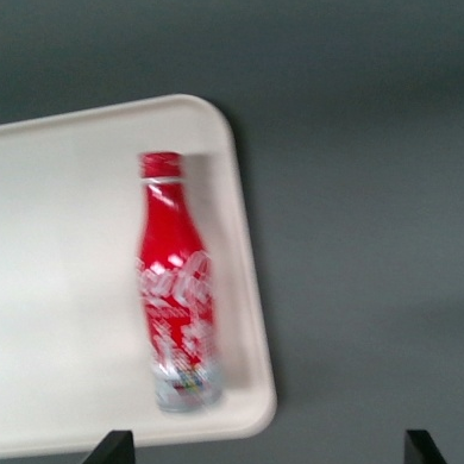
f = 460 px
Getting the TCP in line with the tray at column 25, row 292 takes 0.209m left and 0.017m up.
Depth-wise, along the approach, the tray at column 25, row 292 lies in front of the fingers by 0.218m.
